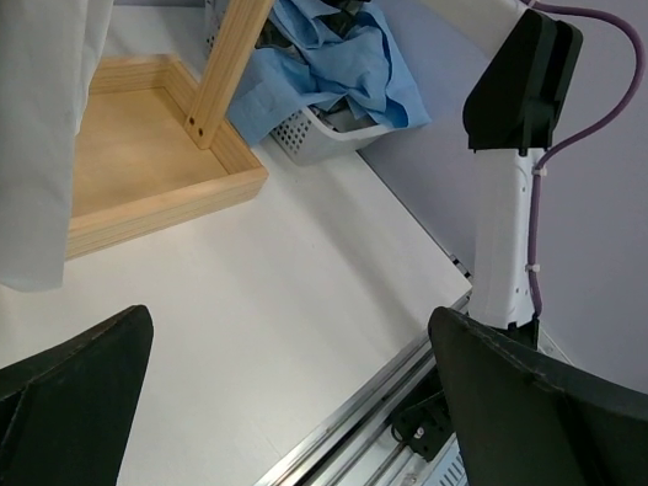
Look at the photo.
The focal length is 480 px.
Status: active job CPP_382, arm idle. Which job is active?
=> The active job is CPP_382.
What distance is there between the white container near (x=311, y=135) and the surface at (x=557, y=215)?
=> about 0.408 m
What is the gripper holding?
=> The gripper isn't holding anything.
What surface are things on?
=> A white tabletop
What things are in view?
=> Wooden tray, white basket, blue cloth, white fabric, robot arm, purple cable, metal rails
